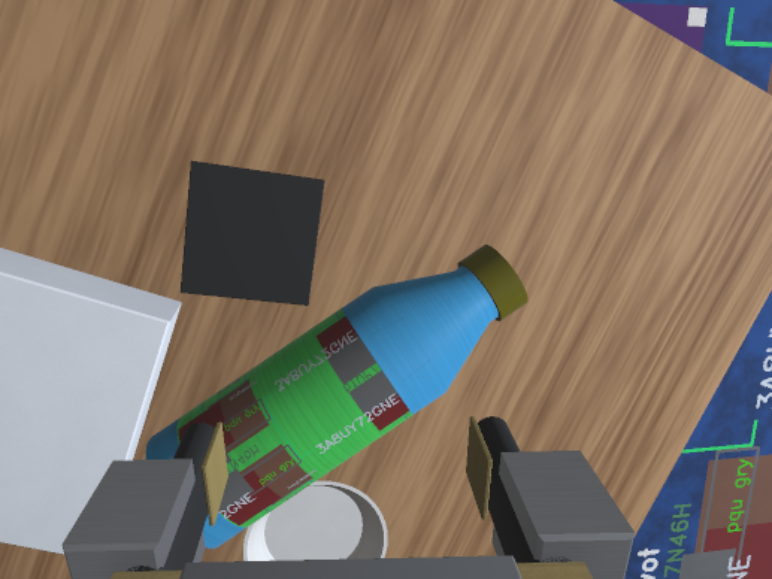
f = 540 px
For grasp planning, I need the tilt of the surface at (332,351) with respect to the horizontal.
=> About 51°
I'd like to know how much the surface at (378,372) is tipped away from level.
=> About 14°
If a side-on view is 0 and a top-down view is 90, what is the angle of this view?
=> About 72°
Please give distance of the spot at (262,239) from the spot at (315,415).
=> About 0.07 meters
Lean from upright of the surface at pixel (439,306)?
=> About 50°
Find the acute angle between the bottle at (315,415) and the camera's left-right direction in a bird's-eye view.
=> About 32°
